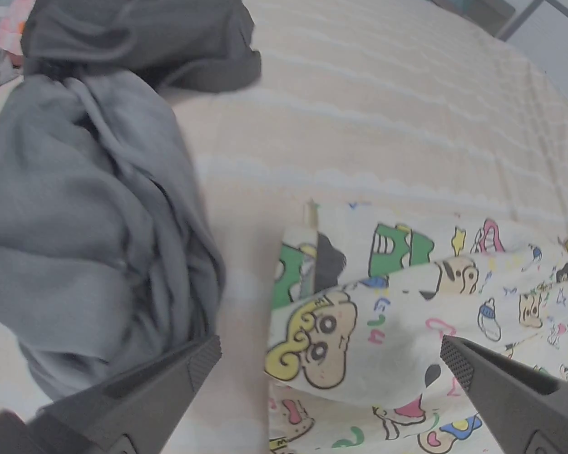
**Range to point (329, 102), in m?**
Point (329, 102) has a depth from the camera of 0.198 meters.

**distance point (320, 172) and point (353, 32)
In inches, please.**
The vector from point (320, 172) to point (353, 32) has a length of 11.5 inches.

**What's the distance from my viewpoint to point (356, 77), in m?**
The depth of point (356, 77) is 0.226 meters.

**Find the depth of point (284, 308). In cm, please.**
Along the camera's viewing axis, point (284, 308) is 11.3 centimeters out.

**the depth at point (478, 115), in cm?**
Relative to the camera, point (478, 115) sits at a depth of 26.8 centimeters.

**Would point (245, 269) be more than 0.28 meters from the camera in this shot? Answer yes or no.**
No.

